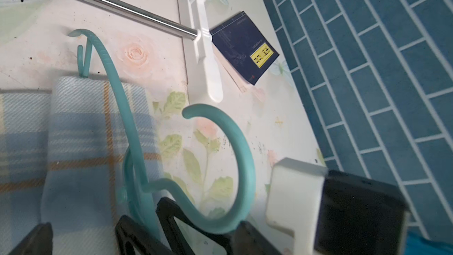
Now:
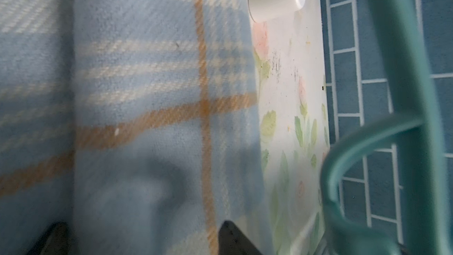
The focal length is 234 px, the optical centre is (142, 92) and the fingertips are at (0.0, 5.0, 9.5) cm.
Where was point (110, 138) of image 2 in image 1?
[55, 165]
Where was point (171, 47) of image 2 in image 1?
[90, 132]
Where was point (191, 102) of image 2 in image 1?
[102, 157]
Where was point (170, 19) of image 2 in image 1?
[89, 121]
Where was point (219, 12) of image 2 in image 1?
[121, 115]
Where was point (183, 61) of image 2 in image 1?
[97, 138]
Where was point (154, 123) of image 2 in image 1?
[81, 165]
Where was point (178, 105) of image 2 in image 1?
[94, 158]
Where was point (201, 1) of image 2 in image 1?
[109, 112]
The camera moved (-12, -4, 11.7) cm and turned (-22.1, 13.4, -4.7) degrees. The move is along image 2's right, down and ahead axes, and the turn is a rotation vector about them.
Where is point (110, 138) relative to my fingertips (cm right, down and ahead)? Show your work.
In image 1: (55, 165)
Lens distortion: small
Without the rotation = (55, 165) rotated by (22.1, -13.4, 4.7) degrees = (-12, 65)
Parallax in x = -12 - 110 = -122 px
Pixels from centre = -12 - 142 = -154 px
Depth = (focal length * move right - pixels from centre * move ahead) / parallax = (234 * (-12) - (-154) * 11.7) / (-122) = (-2808 - (-1801.8)) / (-122) = -1006.2 / (-122) = 8.2 cm
Right of the camera = (x - centre x) * depth / focal length = (110 - 142) * 8.2 / 234 = -1.1 cm
Down from the camera = (y - centre y) * depth / focal length = (138 - 92) * 8.2 / 234 = 1.6 cm
Offset = (right, down, depth) - fingertips = (-1.1, 1.6, 8.2) - (0.0, 5.0, 9.5) = (-1.1, -3.4, -1.3) cm
Between the fingers? no
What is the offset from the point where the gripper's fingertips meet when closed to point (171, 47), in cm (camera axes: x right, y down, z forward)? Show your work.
In image 1: (90, 132)
Lens distortion: small
Without the rotation = (90, 132) rotated by (22.1, -13.4, 4.7) degrees = (27, 32)
Parallax in x = 27 - 171 = -144 px
Pixels from centre = 27 - 142 = -115 px
Depth = (focal length * move right - pixels from centre * move ahead) / parallax = (234 * (-12) - (-115) * 11.7) / (-144) = (-2808 - (-1345.5)) / (-144) = -1462.5 / (-144) = 10.2 cm
Right of the camera ≈ 1.2 cm
Down from the camera ≈ -1.8 cm
Offset = (right, down, depth) - fingertips = (1.2, -1.8, 10.2) - (0.0, 5.0, 9.5) = (1.2, -6.8, 0.7) cm
Between the fingers? no
